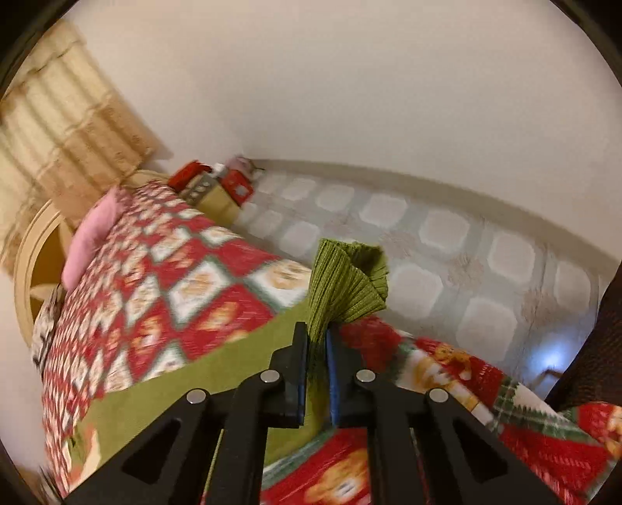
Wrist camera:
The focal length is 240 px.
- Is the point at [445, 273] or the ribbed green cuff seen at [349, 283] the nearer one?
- The ribbed green cuff seen at [349, 283].
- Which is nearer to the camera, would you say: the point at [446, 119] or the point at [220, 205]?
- The point at [446, 119].
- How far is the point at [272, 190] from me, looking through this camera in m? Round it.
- ~1.54 meters.
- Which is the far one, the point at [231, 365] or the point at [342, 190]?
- The point at [342, 190].
